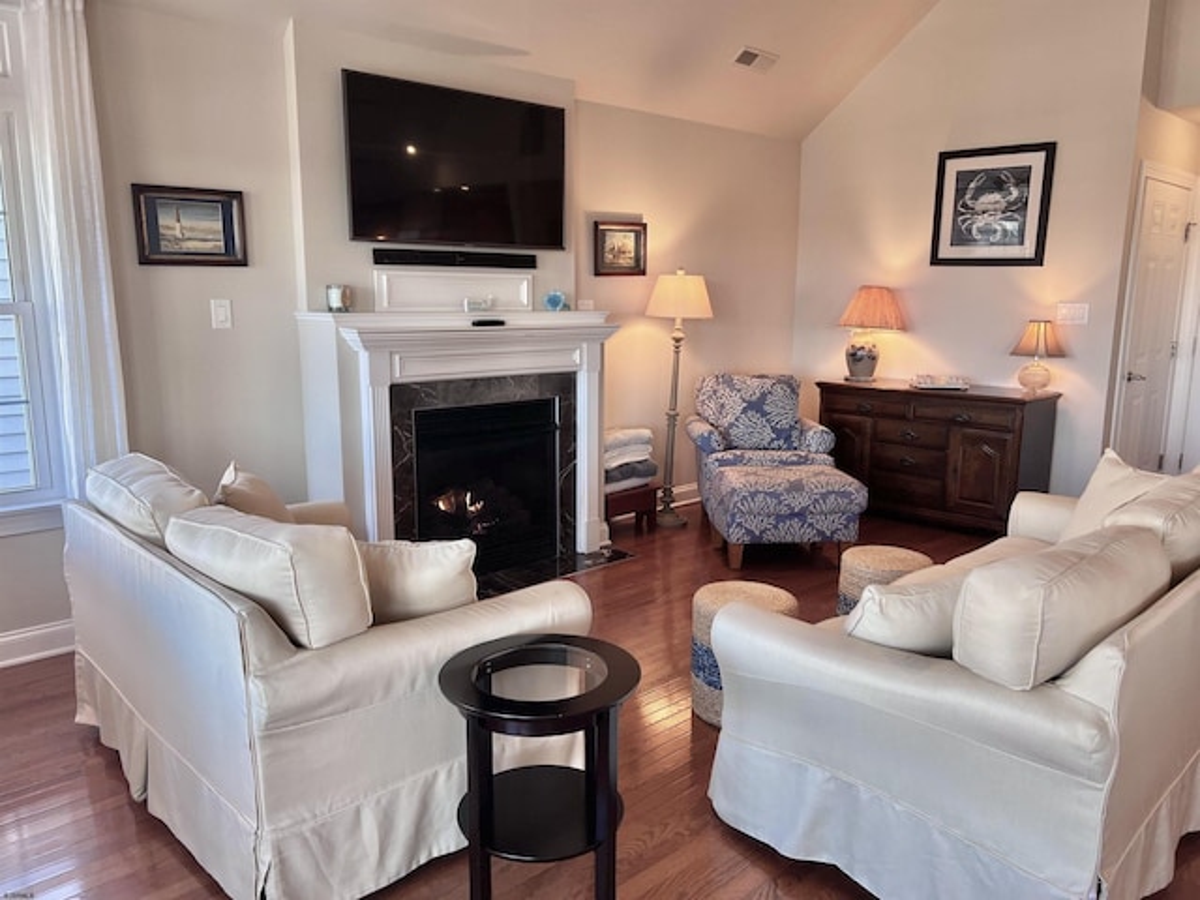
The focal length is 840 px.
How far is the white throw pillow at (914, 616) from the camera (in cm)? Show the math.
Opposite edges: (845, 620), (953, 620)
True size ≈ 24.7 cm
Size in pixels = 953 − 845 = 108 px
Distance from the camera = focal length × true size ÷ size in pixels = 840 × 24.7 ÷ 108 = 192.1 cm
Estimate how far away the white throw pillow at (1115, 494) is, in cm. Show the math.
Opposite edges: (1111, 449), (1062, 540)
True size ≈ 31.8 cm
Size in pixels = √((1111 − 1062)² + (540 − 449)²) = 103 px
Distance from the camera = focal length × true size ÷ size in pixels = 840 × 31.8 ÷ 103 = 259.3 cm
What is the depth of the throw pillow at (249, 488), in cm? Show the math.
Opposite edges: (216, 489), (294, 517)
True size ≈ 24.0 cm
Size in pixels = √((294 − 216)² + (517 − 489)²) = 83 px
Distance from the camera = focal length × true size ÷ size in pixels = 840 × 24.0 ÷ 83 = 242.9 cm
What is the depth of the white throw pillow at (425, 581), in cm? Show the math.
Opposite edges: (367, 581), (476, 581)
True size ≈ 27.2 cm
Size in pixels = 476 − 367 = 109 px
Distance from the camera = focal length × true size ÷ size in pixels = 840 × 27.2 ÷ 109 = 209.6 cm
